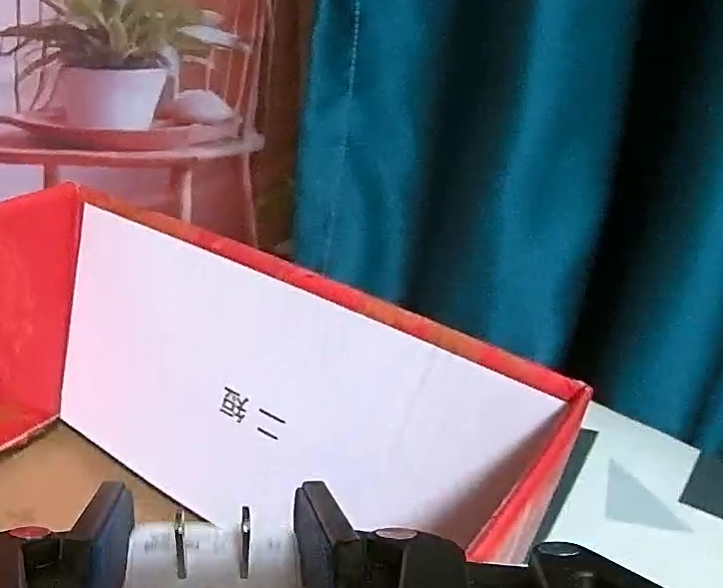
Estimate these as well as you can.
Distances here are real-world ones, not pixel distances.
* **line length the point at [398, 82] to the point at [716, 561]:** 0.35 meters
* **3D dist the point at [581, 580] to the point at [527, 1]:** 0.39 meters
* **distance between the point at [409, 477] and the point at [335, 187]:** 0.33 meters
